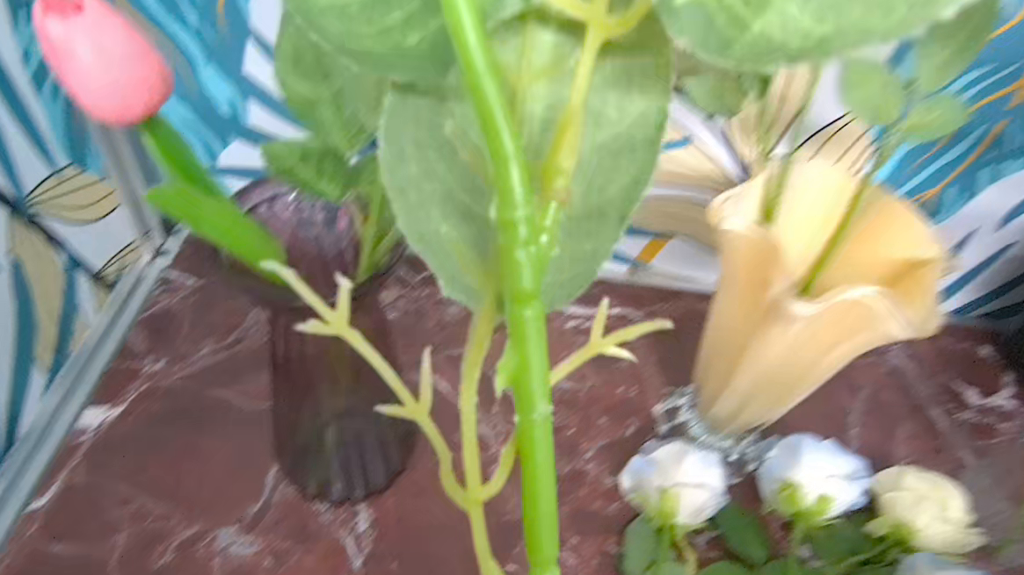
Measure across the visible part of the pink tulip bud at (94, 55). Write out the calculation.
True size ~ 3.4 cm
Endpoints: (60, 84), (134, 24)
Apparent size = sqrt((134 - 60)**2 + (84 - 24)**2) = 95 px
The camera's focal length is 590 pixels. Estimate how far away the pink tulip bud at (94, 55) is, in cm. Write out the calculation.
Depth = focal length * true size / apparent size = 590 * 3.4 / 95 = 21.1 cm
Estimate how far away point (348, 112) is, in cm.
24.0
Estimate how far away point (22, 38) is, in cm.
44.4
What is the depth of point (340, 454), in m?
0.408
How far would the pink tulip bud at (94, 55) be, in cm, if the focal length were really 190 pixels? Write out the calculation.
Depth = focal length * true size / apparent size = 190 * 3.4 / 95 = 6.8 cm
